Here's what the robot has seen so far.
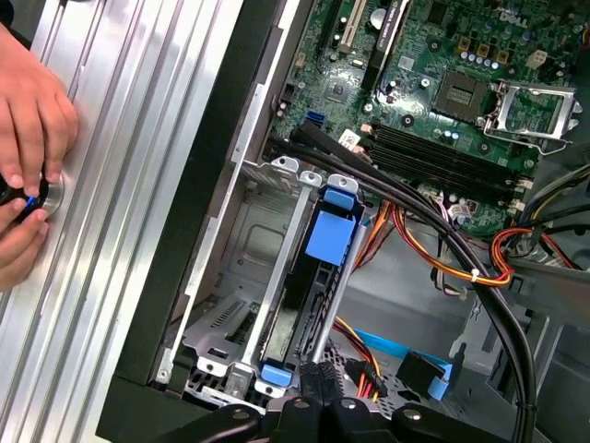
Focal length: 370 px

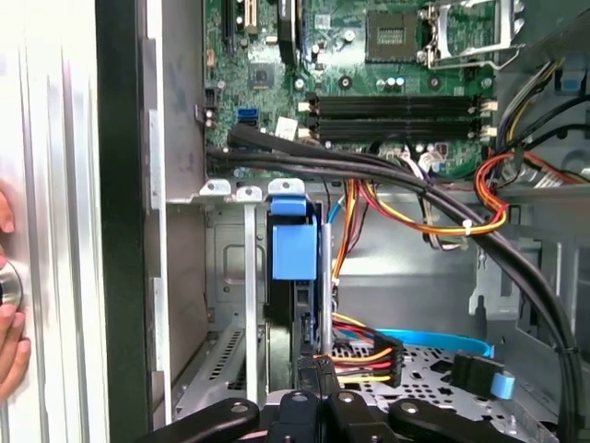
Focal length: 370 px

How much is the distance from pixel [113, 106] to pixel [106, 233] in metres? 0.055m
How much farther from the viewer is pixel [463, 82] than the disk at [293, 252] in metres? 0.129m
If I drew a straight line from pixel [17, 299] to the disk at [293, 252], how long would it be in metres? 0.314m
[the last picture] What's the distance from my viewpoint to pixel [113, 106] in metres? 0.158m
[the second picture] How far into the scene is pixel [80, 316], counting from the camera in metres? 0.344m
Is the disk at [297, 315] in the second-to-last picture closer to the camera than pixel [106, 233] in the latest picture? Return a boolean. False
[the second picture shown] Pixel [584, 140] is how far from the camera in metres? 0.315m
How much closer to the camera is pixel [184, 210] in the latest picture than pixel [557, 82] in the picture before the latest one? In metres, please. 0.059m
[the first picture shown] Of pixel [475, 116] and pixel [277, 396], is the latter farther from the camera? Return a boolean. False
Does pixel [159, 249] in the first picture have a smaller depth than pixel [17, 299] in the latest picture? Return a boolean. True
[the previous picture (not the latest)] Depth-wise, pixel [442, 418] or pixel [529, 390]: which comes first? Pixel [442, 418]
